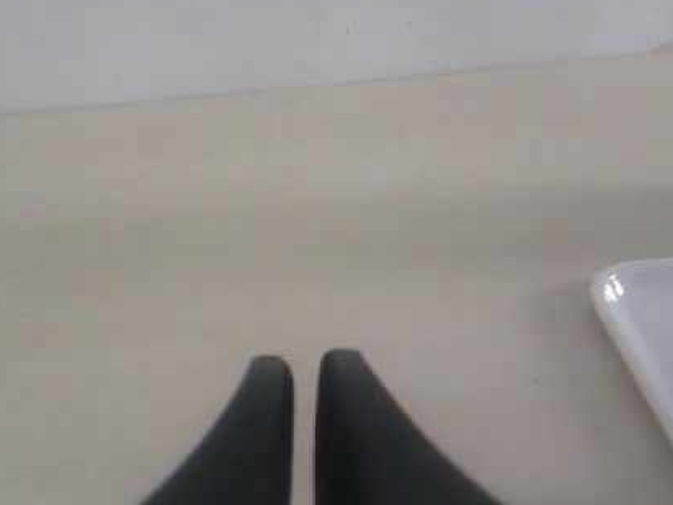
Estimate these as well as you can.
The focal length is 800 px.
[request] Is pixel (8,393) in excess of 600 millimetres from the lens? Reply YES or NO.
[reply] NO
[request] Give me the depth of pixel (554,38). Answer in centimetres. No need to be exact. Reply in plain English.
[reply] The depth of pixel (554,38) is 66 centimetres.
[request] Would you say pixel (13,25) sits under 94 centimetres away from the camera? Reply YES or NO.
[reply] YES
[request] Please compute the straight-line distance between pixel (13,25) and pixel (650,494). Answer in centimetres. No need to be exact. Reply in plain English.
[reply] The distance separating pixel (13,25) and pixel (650,494) is roughly 52 centimetres.
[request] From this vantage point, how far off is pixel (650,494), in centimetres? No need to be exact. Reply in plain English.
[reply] Pixel (650,494) sits 31 centimetres from the camera.
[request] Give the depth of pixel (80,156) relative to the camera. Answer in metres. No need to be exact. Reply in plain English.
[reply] The range from the camera to pixel (80,156) is 0.57 metres.
